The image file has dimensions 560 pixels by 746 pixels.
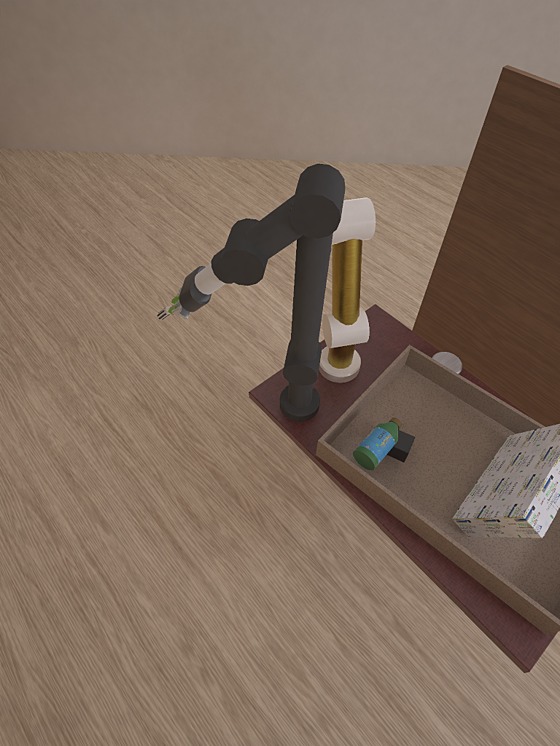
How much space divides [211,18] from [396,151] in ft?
4.51

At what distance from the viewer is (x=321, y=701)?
1.47m

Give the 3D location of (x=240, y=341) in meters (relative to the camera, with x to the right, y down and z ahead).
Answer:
(-0.194, -0.154, 2.323)

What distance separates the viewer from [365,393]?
3.990ft

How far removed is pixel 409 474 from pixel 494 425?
283 mm

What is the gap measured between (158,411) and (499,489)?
145.5cm

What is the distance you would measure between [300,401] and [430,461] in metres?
0.36

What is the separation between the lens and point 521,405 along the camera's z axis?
1.71 m

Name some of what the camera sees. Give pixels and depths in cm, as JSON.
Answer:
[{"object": "block", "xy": [402, 446], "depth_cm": 115.0}]

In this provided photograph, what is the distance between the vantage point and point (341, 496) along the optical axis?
185.8cm

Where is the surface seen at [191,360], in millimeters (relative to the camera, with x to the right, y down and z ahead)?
(-418, -57, 2250)

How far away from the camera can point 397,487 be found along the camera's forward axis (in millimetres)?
1142

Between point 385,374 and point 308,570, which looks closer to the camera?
point 385,374

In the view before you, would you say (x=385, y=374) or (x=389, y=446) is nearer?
(x=389, y=446)

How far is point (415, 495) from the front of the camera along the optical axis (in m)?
1.13

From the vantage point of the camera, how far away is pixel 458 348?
1803 millimetres

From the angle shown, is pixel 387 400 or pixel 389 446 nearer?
pixel 389 446

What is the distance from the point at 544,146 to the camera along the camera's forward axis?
119.4 centimetres
